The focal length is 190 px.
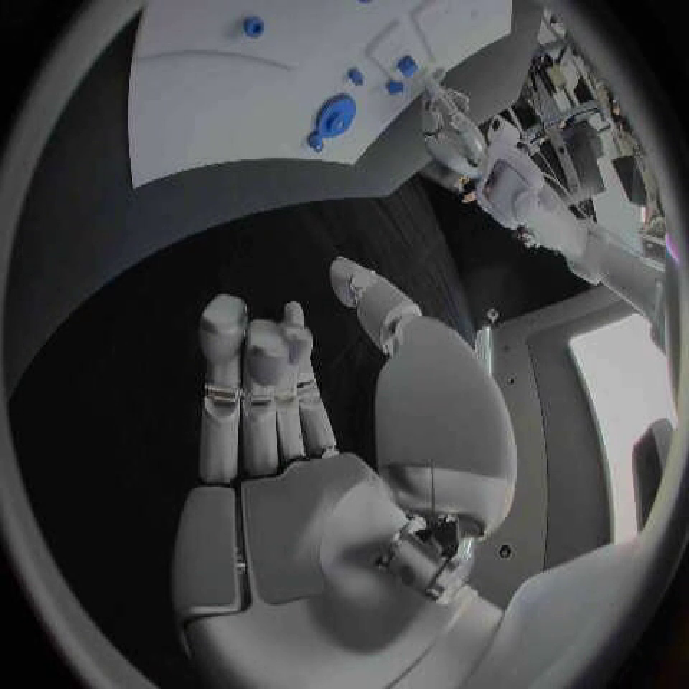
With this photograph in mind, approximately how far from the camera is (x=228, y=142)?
14.8 centimetres

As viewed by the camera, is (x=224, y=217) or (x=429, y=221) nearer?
(x=224, y=217)

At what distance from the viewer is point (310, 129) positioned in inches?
7.90

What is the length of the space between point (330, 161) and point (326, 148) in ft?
0.168

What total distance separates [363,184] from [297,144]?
0.330 meters

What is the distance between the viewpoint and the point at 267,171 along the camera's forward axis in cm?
23.6

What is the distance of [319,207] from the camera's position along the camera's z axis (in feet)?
3.084

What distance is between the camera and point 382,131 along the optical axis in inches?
11.15

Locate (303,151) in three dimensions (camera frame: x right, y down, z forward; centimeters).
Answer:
(-5.1, -22.9, 23.3)

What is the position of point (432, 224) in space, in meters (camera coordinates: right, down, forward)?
(1.156, -1.161, 2.035)

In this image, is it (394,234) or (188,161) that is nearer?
(188,161)

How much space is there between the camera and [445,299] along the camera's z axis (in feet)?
6.624

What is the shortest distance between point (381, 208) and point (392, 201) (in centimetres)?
23.5

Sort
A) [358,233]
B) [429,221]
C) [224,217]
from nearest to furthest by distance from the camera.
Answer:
[224,217] → [358,233] → [429,221]

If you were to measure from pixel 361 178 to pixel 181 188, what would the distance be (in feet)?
1.399

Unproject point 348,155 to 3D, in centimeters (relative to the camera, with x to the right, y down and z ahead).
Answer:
(2.0, -29.0, 30.8)

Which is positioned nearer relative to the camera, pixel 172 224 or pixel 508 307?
pixel 172 224

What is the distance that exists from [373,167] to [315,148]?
274 millimetres

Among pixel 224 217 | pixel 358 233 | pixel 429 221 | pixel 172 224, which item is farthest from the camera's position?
pixel 429 221

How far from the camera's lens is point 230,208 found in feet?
0.815

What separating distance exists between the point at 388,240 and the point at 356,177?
3.234 ft

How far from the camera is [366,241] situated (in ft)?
3.801

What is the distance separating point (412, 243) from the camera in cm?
157.3
